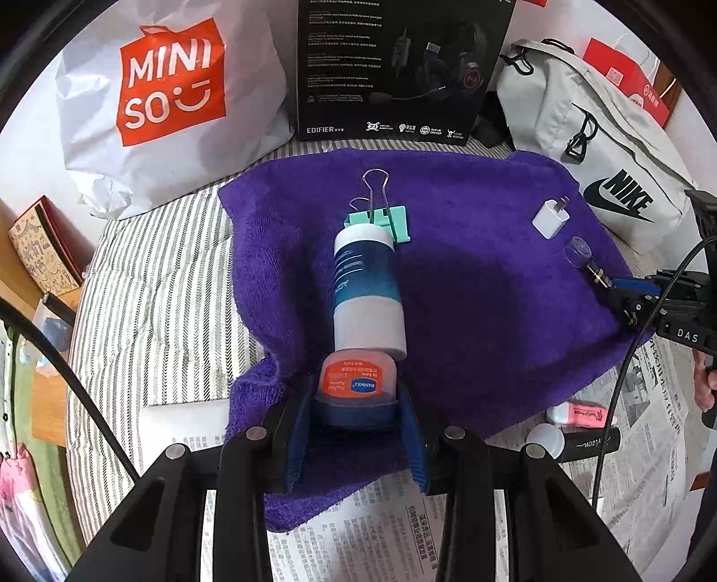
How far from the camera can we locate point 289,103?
0.714ft

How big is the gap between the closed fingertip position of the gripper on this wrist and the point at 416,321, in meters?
0.059

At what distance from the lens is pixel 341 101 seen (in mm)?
219

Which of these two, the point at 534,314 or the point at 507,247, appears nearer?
the point at 534,314

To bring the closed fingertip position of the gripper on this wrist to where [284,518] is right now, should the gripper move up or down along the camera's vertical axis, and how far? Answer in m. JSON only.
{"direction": "down", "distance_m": 0.068}

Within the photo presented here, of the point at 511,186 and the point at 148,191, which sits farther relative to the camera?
the point at 511,186

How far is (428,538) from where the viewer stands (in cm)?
11.1

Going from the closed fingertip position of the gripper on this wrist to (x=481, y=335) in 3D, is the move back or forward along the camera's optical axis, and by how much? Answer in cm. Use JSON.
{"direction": "forward", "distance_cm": 3.4}

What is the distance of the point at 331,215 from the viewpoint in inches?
7.59

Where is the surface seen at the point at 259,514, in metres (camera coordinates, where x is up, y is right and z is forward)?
(-0.048, -0.023, 0.050)

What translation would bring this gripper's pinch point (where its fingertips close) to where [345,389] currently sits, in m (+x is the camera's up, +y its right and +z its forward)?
(0.004, -0.003, -0.024)

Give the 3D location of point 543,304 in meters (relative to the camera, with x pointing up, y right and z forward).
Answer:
(0.006, 0.150, 0.180)

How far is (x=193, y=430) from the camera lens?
0.414 feet

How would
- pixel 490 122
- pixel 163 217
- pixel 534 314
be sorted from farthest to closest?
pixel 490 122, pixel 163 217, pixel 534 314

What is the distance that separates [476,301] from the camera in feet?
0.575

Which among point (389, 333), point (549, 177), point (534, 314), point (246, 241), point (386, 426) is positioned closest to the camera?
point (386, 426)

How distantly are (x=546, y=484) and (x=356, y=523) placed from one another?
10.5cm

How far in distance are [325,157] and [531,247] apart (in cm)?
19.3

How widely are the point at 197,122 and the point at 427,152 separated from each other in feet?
0.611

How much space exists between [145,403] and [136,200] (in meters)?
0.183

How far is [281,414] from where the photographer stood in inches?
3.47

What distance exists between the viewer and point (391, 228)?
0.602 ft

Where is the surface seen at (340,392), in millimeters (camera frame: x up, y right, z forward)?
(-32, -6, 107)

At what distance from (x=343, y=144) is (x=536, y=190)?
220 mm

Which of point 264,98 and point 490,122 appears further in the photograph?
point 490,122

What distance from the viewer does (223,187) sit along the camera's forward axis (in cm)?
17.5

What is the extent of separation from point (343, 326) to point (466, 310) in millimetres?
91
